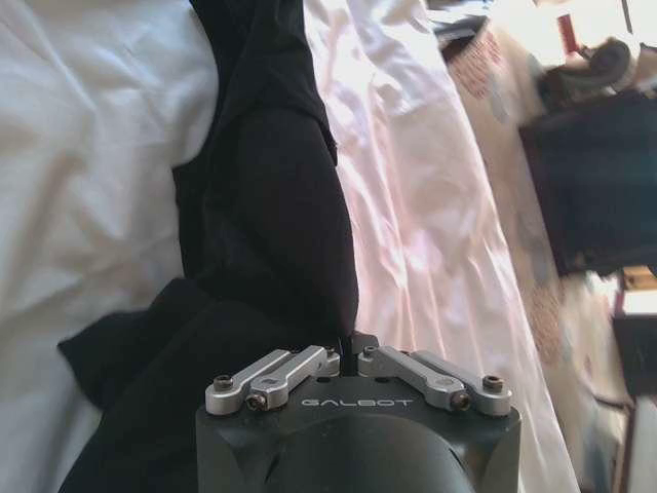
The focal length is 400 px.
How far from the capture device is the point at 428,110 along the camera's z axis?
50.3cm

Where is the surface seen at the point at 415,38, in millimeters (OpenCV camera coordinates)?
(115, -266, 503)

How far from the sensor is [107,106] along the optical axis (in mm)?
258

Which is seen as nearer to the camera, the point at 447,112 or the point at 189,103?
the point at 189,103

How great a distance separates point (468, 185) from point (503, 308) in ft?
0.589

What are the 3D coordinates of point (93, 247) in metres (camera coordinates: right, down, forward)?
(-0.139, -0.002, 0.241)

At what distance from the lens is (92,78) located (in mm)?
254

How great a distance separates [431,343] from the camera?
45.2 centimetres

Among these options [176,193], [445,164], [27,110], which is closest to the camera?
[27,110]

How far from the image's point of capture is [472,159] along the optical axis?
0.529 meters

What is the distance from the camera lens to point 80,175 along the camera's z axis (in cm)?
24.1

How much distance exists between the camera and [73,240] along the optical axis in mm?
234

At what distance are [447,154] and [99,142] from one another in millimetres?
400

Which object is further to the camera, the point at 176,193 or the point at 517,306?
the point at 517,306

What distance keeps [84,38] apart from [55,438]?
0.239 meters

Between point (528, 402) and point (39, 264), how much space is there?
60.8cm

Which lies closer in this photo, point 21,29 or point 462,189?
point 21,29

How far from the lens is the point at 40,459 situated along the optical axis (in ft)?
0.681

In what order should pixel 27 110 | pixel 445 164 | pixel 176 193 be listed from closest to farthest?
pixel 27 110, pixel 176 193, pixel 445 164

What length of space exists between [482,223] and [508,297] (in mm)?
114

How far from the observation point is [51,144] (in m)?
0.232

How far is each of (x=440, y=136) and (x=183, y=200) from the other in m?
0.355

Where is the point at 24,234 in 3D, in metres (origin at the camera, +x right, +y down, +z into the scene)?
(-0.164, -0.008, 0.218)
